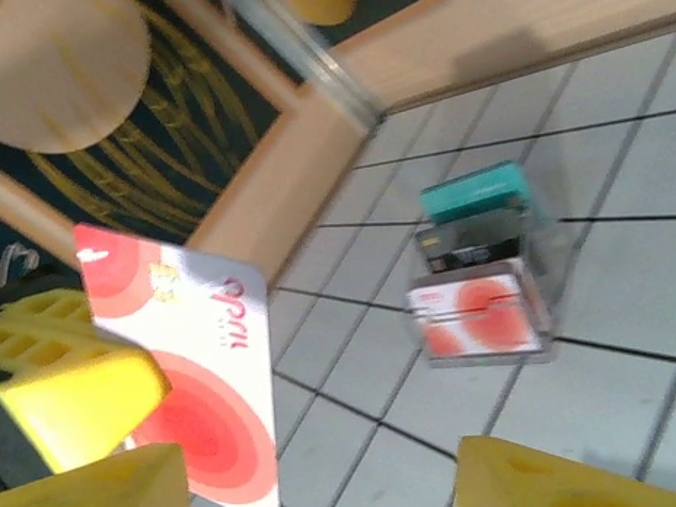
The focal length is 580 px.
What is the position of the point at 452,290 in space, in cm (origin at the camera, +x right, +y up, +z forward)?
(8.1, -2.6, 41.3)

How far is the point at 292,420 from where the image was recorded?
545 mm

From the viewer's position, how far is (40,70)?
672 millimetres

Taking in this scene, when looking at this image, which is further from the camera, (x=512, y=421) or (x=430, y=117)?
(x=430, y=117)

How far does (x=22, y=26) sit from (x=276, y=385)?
1.690 feet

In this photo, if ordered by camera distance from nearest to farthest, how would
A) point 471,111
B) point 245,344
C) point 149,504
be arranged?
point 149,504 < point 245,344 < point 471,111

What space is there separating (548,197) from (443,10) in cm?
30.2

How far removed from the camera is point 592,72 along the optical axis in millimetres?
548

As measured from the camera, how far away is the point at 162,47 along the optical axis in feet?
2.456

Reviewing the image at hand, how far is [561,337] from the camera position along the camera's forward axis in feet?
1.279

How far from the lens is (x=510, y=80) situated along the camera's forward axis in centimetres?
64.3

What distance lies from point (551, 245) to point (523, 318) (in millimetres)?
65

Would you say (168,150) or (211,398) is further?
(168,150)

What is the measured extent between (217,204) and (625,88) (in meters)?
0.511

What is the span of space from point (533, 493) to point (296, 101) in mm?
829

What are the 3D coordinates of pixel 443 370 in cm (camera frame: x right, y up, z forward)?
(8.1, -9.0, 44.6)

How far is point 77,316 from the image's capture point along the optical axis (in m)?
0.165

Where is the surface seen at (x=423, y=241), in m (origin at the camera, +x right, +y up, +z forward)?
(0.067, 0.010, 0.459)

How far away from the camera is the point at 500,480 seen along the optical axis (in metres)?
0.075

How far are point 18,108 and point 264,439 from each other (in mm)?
668

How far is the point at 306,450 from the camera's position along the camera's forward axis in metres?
0.503

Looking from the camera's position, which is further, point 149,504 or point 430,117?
point 430,117

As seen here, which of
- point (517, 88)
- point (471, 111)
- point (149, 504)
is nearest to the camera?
point (149, 504)
